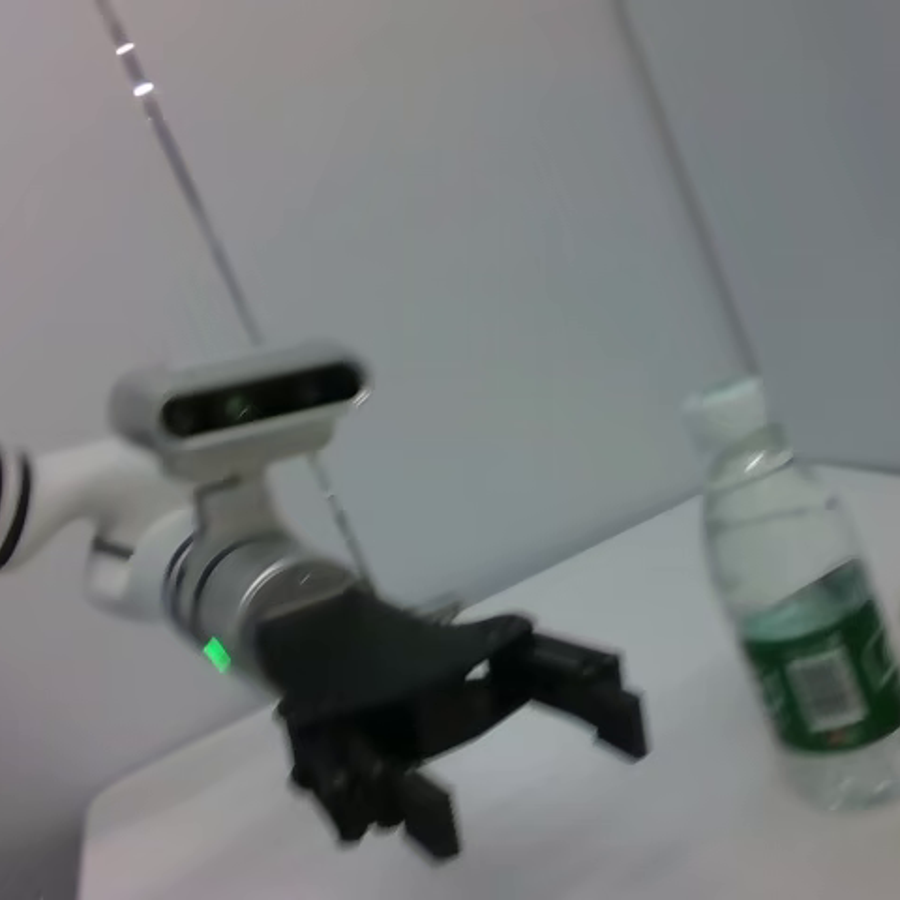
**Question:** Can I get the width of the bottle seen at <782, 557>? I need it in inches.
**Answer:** Close to 2.2 inches.

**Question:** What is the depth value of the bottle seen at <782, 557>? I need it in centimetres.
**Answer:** 43.7 centimetres from the camera.

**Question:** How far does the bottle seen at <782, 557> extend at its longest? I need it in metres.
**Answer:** About 0.177 metres.

